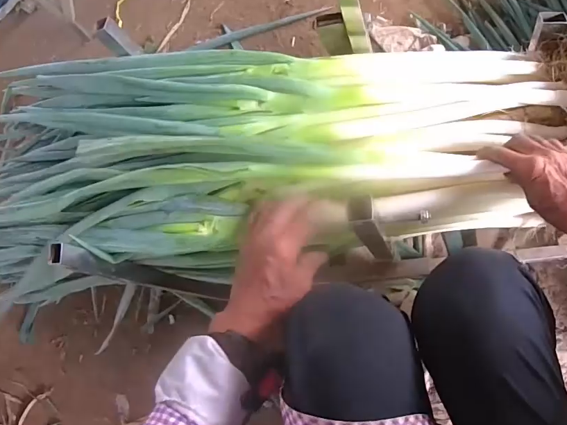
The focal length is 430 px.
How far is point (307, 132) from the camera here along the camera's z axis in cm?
51.7

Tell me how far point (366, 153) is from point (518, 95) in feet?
0.69

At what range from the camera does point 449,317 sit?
0.995ft

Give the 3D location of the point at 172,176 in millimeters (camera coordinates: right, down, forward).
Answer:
(-122, -40, 456)

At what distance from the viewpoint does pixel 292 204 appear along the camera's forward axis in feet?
1.50

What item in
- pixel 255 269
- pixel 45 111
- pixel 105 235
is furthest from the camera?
pixel 45 111

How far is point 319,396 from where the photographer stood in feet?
0.96

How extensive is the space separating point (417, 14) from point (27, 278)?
967mm

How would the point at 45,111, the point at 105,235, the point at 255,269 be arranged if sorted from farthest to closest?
the point at 45,111 → the point at 105,235 → the point at 255,269

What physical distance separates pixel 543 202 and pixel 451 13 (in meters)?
0.72

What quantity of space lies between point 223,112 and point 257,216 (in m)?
0.15

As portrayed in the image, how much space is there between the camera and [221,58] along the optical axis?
54.6 centimetres

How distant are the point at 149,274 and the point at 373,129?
380 mm

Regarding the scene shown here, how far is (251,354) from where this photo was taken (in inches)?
15.51

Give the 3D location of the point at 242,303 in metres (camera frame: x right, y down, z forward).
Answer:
(-0.042, 0.090, 0.418)

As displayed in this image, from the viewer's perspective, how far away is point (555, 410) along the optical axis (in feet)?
0.88

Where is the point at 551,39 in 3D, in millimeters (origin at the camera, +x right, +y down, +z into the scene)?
(368, -261, 487)

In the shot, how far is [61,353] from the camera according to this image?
1020mm

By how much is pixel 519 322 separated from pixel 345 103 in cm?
34.7

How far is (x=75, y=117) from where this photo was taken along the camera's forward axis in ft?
1.94

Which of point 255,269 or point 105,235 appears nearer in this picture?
point 255,269
